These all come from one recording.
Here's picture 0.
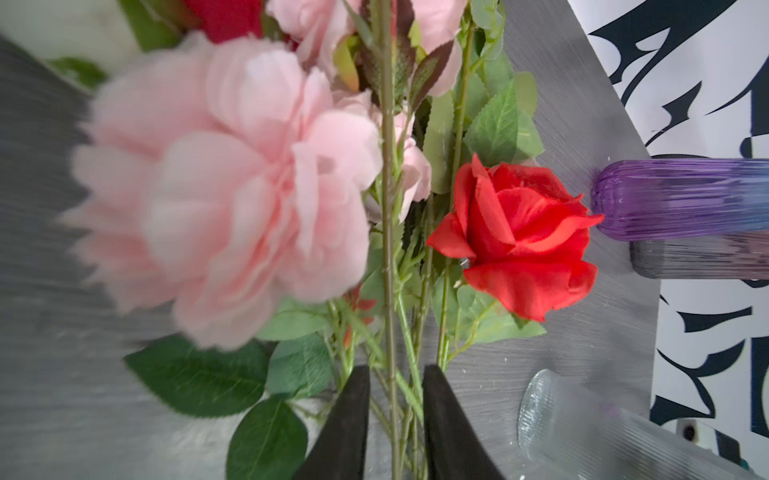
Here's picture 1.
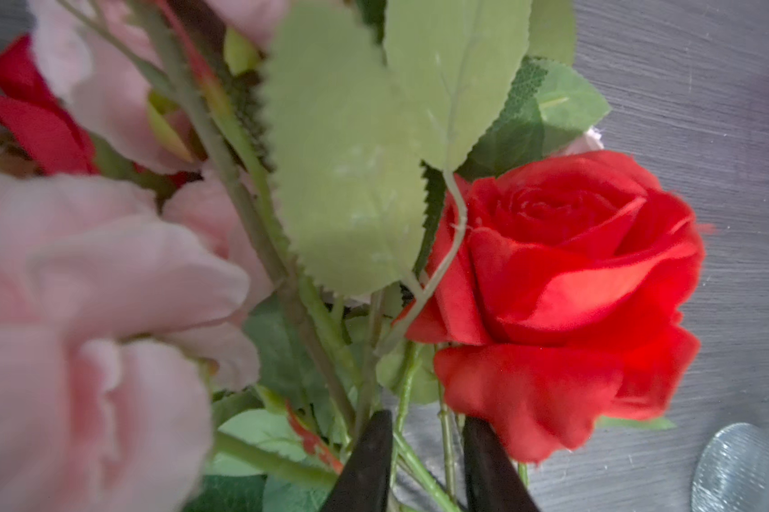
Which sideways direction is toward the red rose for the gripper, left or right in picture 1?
Right.
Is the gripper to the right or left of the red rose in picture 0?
Left.
